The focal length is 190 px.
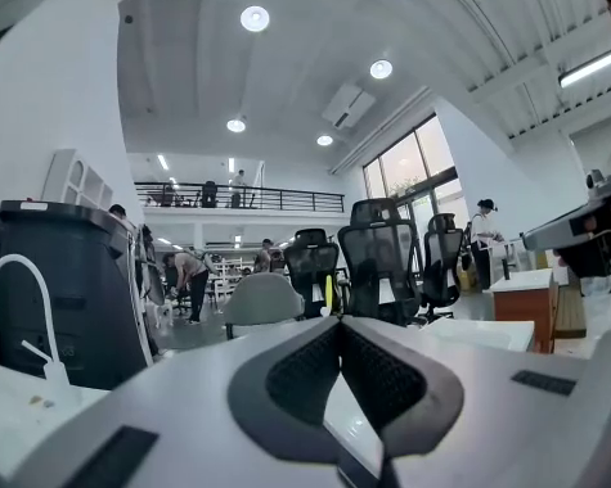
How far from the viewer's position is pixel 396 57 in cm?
101.2

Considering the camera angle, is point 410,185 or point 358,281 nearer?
point 358,281

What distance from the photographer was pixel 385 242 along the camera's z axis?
3.795ft

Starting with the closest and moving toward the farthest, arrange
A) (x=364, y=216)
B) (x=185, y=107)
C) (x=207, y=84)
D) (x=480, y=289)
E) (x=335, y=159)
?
(x=364, y=216) → (x=480, y=289) → (x=207, y=84) → (x=185, y=107) → (x=335, y=159)

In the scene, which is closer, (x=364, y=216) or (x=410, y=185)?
(x=364, y=216)

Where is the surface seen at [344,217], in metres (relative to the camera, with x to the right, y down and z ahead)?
(1.278, -0.876, 6.322)

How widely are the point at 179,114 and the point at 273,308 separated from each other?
6.405 meters

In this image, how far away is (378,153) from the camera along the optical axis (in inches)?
210.83

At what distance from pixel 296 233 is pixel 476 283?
10.791 feet

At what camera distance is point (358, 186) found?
5.995 metres

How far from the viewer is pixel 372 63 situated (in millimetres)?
3200

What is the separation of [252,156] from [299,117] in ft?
6.201

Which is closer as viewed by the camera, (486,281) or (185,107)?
(486,281)

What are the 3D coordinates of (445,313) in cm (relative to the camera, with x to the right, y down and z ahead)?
(144.5, 78.4, 169.3)

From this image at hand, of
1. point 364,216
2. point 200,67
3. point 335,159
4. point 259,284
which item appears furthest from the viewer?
point 335,159

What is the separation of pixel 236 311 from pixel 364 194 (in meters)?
5.559

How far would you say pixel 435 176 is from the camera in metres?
3.791

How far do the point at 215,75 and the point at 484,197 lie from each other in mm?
6783

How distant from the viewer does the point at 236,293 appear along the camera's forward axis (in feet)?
3.306

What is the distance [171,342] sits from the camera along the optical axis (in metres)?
2.109

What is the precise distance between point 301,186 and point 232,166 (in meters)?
2.427

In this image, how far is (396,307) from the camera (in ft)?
3.608

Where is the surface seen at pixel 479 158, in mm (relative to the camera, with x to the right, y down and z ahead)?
(3347, -1631, 2653)
